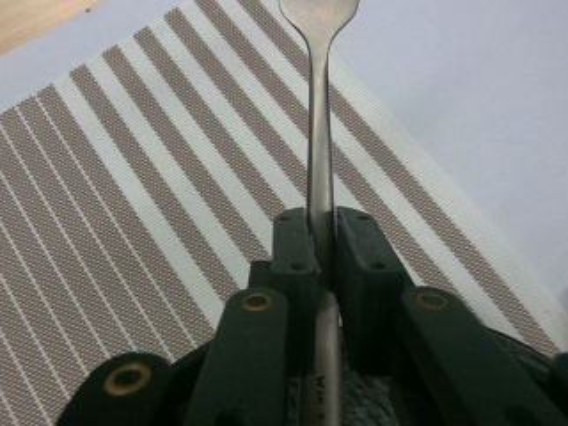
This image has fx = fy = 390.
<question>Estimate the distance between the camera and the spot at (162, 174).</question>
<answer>21.7 centimeters</answer>
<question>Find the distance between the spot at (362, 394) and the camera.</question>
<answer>17.6 centimeters</answer>
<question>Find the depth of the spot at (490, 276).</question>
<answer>20.3 centimeters</answer>
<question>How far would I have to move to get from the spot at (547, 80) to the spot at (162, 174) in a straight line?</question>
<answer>23.9 centimeters</answer>
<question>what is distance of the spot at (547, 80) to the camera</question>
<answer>23.3 centimeters</answer>
